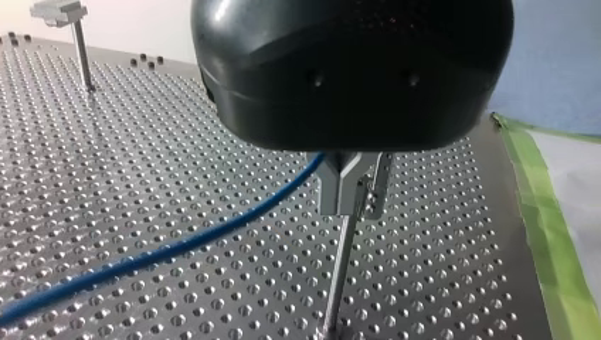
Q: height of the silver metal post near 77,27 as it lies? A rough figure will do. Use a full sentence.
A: The silver metal post near 77,27 stands 83 millimeters high.
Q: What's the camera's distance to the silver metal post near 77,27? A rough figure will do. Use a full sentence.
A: The silver metal post near 77,27 appears at a camera distance of 540 millimeters.
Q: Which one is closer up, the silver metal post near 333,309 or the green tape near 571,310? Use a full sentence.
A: Of the green tape near 571,310 and the silver metal post near 333,309, the one nearer the lens is the silver metal post.
